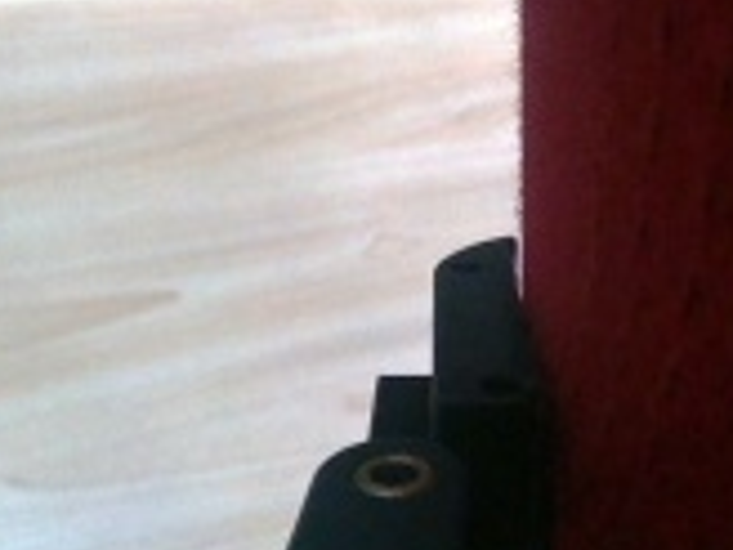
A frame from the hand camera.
Check whether the distance from the camera to the point at x=252, y=216 exceeds 0.7 meters. True or false?
false
Does the point at x=292, y=507 fall at a range of less than 0.2 meters from the camera? True or false?
false
How far back from the lens is the point at x=297, y=60?
0.394 meters
Out of the point at x=467, y=91 and the point at x=73, y=431, which one is the farther away?
the point at x=467, y=91
Of the point at x=172, y=489 and the point at x=337, y=82, which is a longer way from the camera?
the point at x=337, y=82
